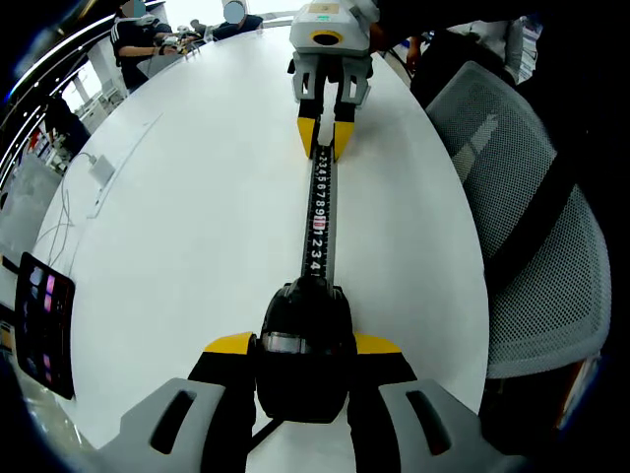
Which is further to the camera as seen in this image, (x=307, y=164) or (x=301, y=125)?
(x=307, y=164)

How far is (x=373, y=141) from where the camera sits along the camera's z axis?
0.258 meters

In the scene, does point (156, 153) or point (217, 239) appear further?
point (156, 153)

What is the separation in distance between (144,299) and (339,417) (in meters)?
0.230

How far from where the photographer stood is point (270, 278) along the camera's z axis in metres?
0.185

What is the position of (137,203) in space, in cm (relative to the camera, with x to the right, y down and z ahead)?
(-26.1, -5.6, 23.2)

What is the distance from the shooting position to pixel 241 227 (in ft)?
0.677

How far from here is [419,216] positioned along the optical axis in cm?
21.0

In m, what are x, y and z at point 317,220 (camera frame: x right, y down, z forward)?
(0.007, -0.019, 0.197)

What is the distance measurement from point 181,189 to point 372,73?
10.92 inches

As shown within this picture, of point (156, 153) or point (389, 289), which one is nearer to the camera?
point (389, 289)

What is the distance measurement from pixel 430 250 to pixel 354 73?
0.681 feet

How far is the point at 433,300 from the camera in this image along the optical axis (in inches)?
6.82

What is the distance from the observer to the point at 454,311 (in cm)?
16.7

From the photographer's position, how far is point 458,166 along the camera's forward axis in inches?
9.68

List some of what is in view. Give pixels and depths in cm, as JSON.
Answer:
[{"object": "blade", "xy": [317, 211], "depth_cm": 20.2}]

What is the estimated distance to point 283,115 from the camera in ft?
0.950

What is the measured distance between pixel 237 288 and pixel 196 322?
5.5cm
